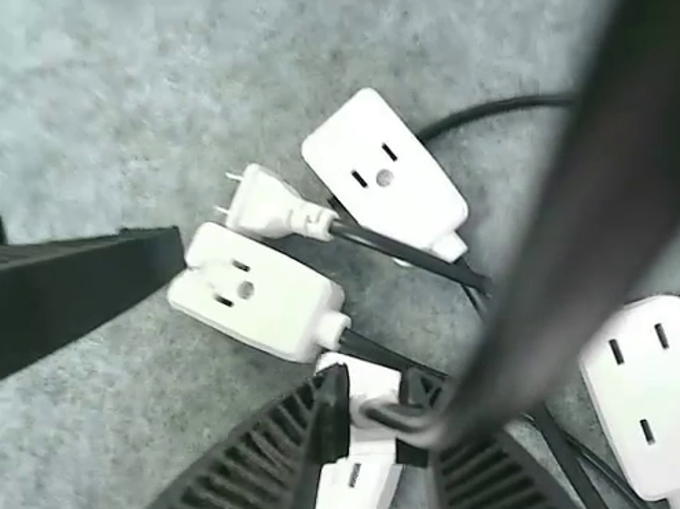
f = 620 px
* **the white multi-outlet block @ (x=366, y=154) physical width:** 3.0cm
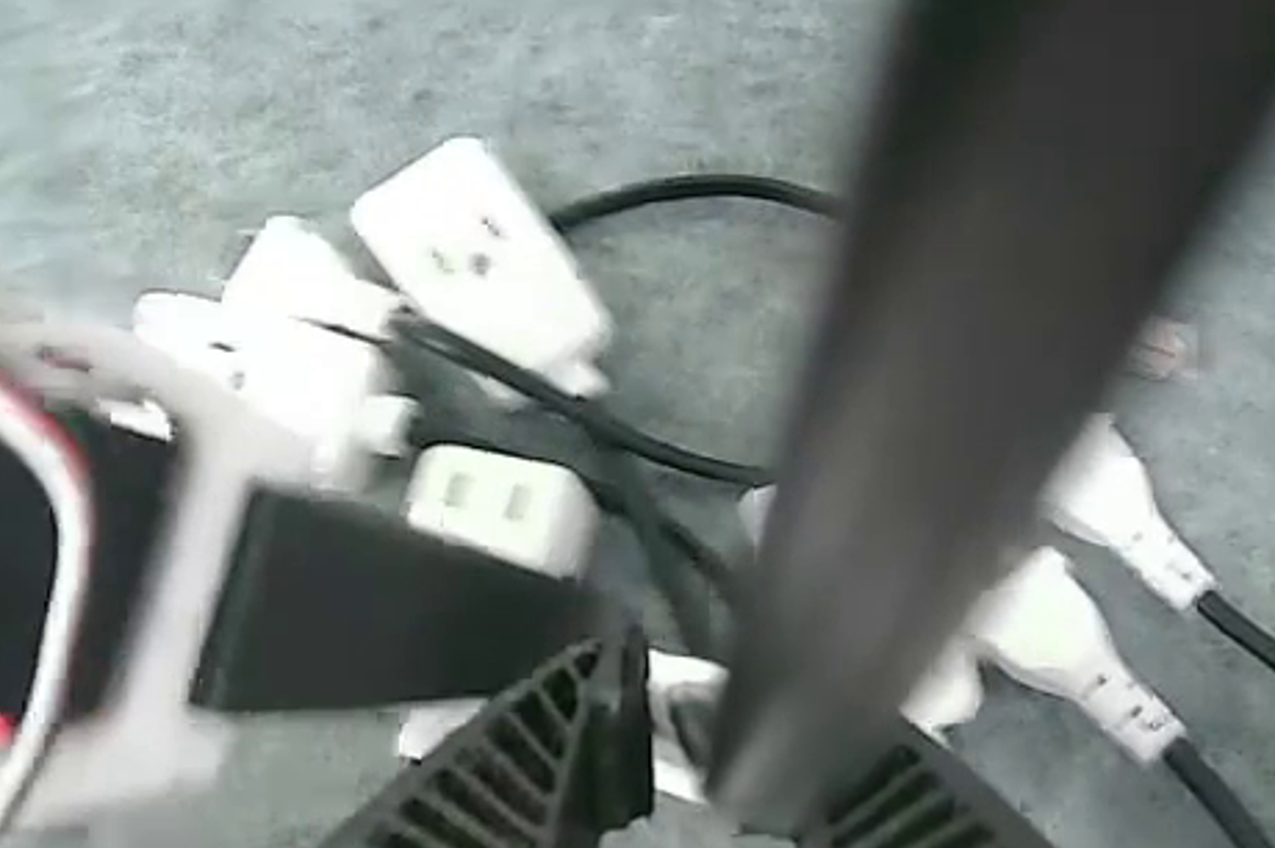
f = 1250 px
* **the white plug @ (x=455, y=234) physical width:** 2.8cm
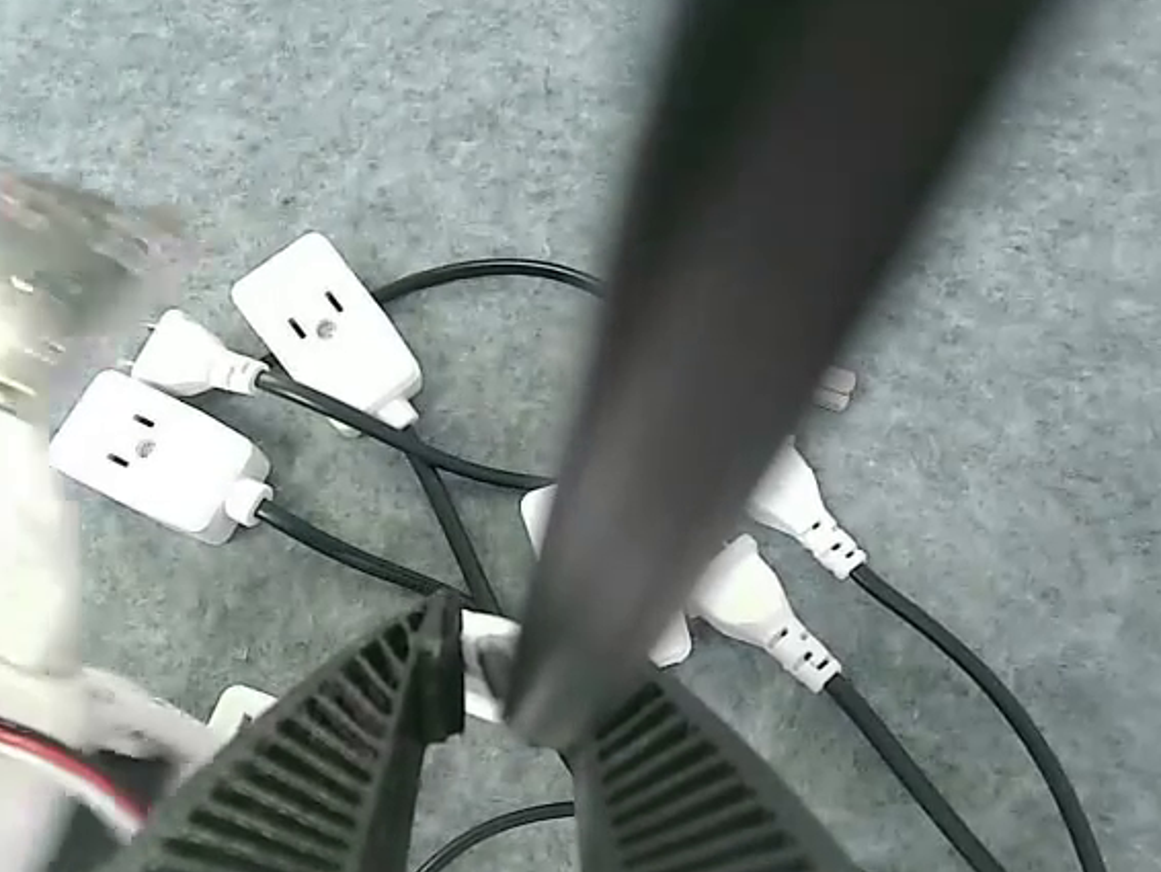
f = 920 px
* **the small white plug @ (x=183, y=360) physical width:** 1.8cm
